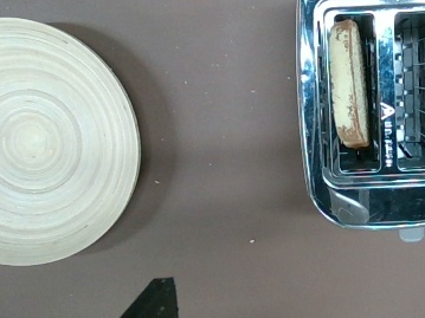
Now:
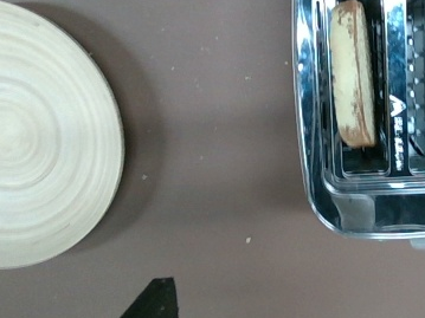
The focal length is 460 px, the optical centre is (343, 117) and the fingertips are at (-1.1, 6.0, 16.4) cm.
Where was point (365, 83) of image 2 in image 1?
[359, 90]
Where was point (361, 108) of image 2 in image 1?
[356, 111]
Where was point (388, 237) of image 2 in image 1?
[380, 226]
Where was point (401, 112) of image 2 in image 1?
[390, 116]
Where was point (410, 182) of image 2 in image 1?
[398, 178]
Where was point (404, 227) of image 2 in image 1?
[394, 221]
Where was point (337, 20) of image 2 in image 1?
[335, 36]
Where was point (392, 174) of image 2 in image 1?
[383, 171]
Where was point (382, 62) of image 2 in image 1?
[375, 75]
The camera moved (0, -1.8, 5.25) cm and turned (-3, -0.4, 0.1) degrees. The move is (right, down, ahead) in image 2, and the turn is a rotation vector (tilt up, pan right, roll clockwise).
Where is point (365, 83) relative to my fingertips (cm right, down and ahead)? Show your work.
In image 1: (359, 90)
Lens distortion: small
With the camera's turn undone = (359, 90) rotated by (3, 0.4, -0.1) degrees = (362, 66)
Parallax in y = 66 - 83 = -17 px
Pixels from centre = 66 - 117 = -51 px
Depth = (focal length * move down - pixels from centre * move ahead) / parallax = (460 * (-1.8) - (-51) * 5.25) / (-17) = (-828 - (-267.75)) / (-17) = -560.25 / (-17) = 33.0 cm
Right of the camera = (x - centre x) * depth / focal length = (365 - 343) * 33.0 / 460 = 1.6 cm
Down from the camera = (y - centre y) * depth / focal length = (83 - 117) * 33.0 / 460 = -2.4 cm
From the fingertips = (right, down, depth) - fingertips = (1.6, -2.4, 33.0) - (-1.1, 6.0, 16.4) = (2.7, -8.4, 16.6) cm
Would the fingertips close on that exact spot? no
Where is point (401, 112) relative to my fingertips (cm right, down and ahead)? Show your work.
In image 1: (390, 116)
Lens distortion: small
With the camera's turn undone = (390, 116) rotated by (3, 0.4, -0.1) degrees = (393, 92)
Parallax in y = 92 - 112 = -20 px
Pixels from centre = 92 - 117 = -25 px
Depth = (focal length * move down - pixels from centre * move ahead) / parallax = (460 * (-1.8) - (-25) * 5.25) / (-20) = (-828 - (-131.25)) / (-20) = -696.75 / (-20) = 34.8 cm
Right of the camera = (x - centre x) * depth / focal length = (401 - 343) * 34.8 / 460 = 4.4 cm
Down from the camera = (y - centre y) * depth / focal length = (112 - 117) * 34.8 / 460 = -0.4 cm
From the fingertips = (right, down, depth) - fingertips = (4.4, -0.4, 34.8) - (-1.1, 6.0, 16.4) = (5.5, -6.4, 18.4) cm
Would the fingertips close on that exact spot? no
